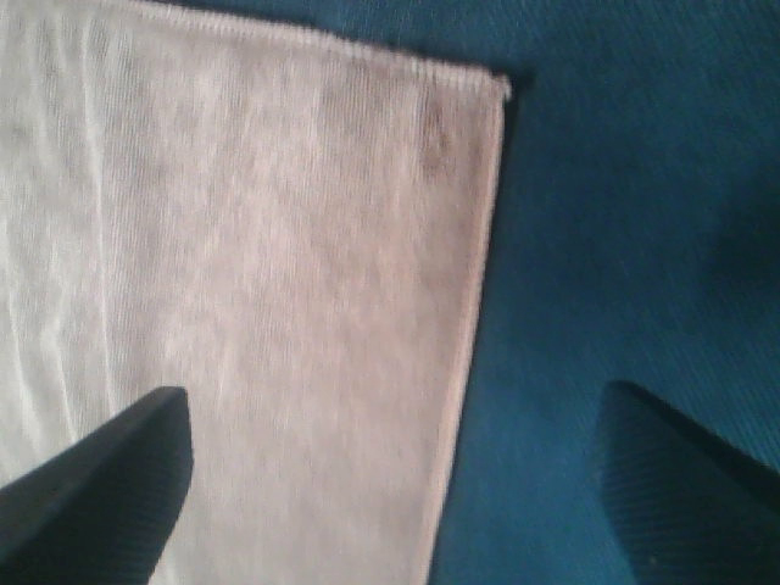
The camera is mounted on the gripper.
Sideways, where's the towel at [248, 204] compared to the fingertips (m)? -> left 0.048
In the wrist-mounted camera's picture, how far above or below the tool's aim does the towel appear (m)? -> up 0.017
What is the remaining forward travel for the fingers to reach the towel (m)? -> 0.110
